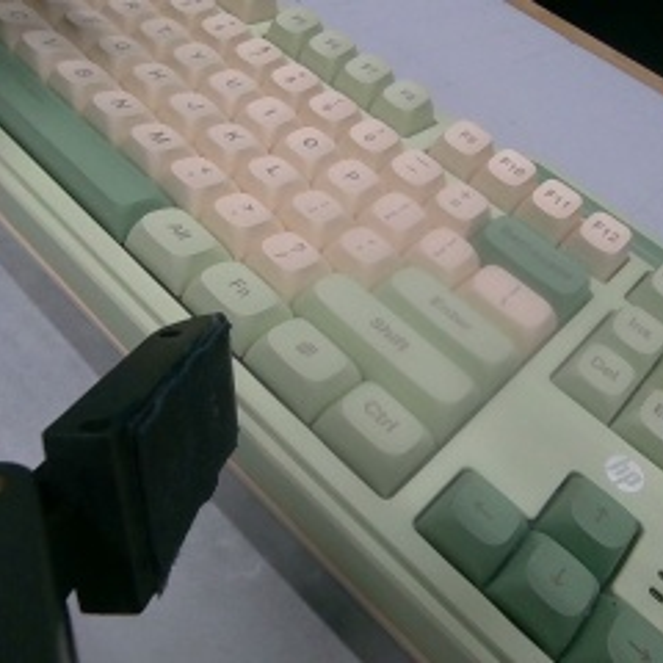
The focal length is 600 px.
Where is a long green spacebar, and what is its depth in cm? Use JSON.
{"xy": [98, 175], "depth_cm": 15.7}
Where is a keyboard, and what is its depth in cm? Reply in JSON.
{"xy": [197, 145], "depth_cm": 18.0}
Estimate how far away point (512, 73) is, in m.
0.352
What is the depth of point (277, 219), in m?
0.171
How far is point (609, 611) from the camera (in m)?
0.119
